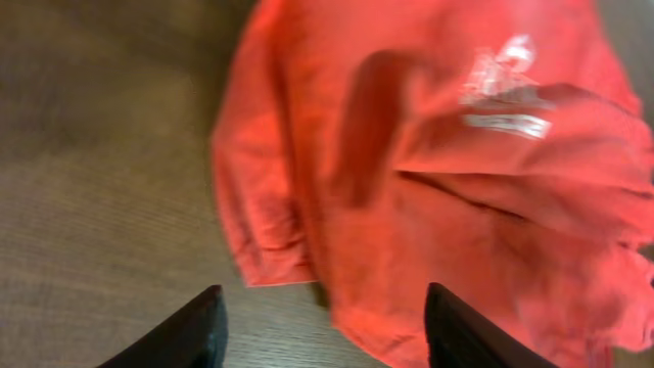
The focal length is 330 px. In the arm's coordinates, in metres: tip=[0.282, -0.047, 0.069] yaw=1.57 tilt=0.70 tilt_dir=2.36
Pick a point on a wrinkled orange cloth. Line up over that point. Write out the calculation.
Wrinkled orange cloth: pixel (432, 139)
Where the gripper would land: (246, 257)
Gap right in the picture ≈ 0.118 m
Gap up in the picture ≈ 0.066 m
Picture right, in the arm's axes = (cos(yaw), sin(yaw)) = (cos(1.57), sin(1.57)) = (0.001, 1.000)
Picture up, in the arm's axes = (-sin(yaw), cos(yaw)) = (-1.000, 0.001)
Move = gap right * picture right + gap up * picture up = 0.118 * (0.001, 1.000) + 0.066 * (-1.000, 0.001) = (-0.066, 0.118) m
New position = tip + move = (0.282, -0.047) + (-0.066, 0.118) = (0.216, 0.071) m
Length of the move = sqrt((-0.066)^2 + 0.118^2) = 0.135 m
Lined up already (within 0.02 m)? 0.135 >= 0.02, so no
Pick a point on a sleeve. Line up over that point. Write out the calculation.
Sleeve: pixel (250, 157)
Where the gripper would land: (246, 257)
Gap right in the picture ≈ -0.003 m
Gap up in the picture ≈ 0.046 m
Picture right, in the arm's axes = (cos(yaw), sin(yaw)) = (cos(1.57), sin(1.57)) = (0.001, 1.000)
Picture up, in the arm's axes = (-sin(yaw), cos(yaw)) = (-1.000, 0.001)
Move = gap right * picture right + gap up * picture up = -0.003 * (0.001, 1.000) + 0.046 * (-1.000, 0.001) = (-0.046, -0.003) m
New position = tip + move = (0.282, -0.047) + (-0.046, -0.003) = (0.236, -0.050) m
Length of the move = sqrt((-0.046)^2 + (-0.003)^2) = 0.046 m
Lined up already (within 0.02 m)? 0.046 >= 0.02, so no
